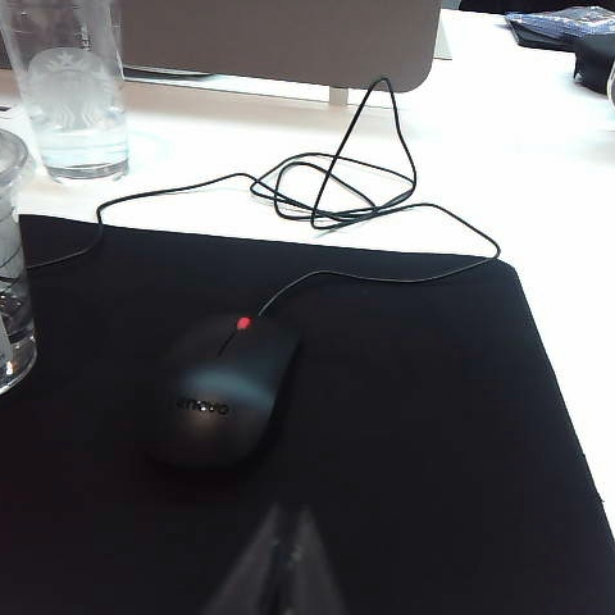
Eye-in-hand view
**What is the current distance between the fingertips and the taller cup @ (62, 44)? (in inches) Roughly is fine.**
16

